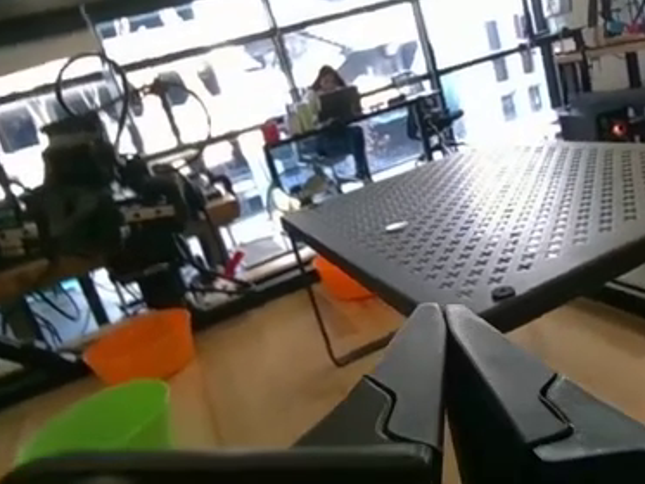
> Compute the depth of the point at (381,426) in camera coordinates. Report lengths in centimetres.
6.2
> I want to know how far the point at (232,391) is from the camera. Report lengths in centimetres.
56.8
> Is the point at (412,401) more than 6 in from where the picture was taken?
Nope.
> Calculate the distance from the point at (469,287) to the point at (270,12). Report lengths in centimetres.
451.0
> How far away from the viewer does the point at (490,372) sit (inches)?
3.0
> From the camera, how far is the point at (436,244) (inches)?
12.1
